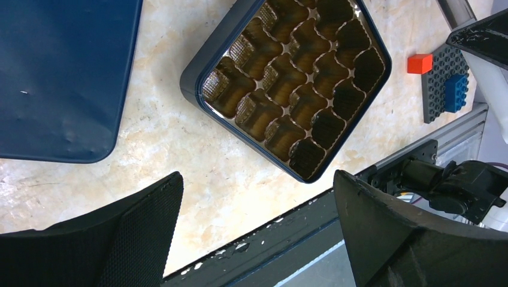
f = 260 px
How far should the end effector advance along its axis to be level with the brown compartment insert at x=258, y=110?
12.8 centimetres

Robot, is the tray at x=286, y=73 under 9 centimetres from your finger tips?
no

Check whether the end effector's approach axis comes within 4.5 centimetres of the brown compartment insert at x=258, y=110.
no

